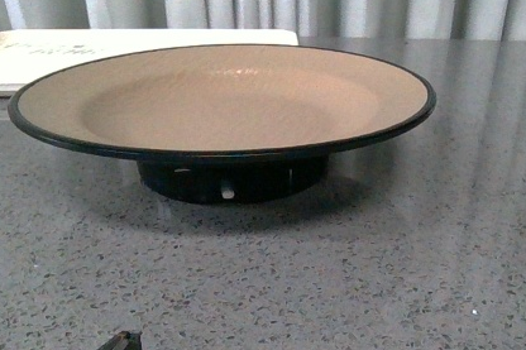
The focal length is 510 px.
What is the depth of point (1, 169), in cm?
29.8
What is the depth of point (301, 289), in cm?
19.8
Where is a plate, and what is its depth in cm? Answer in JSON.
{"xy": [225, 102], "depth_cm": 34.3}
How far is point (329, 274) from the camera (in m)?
0.207
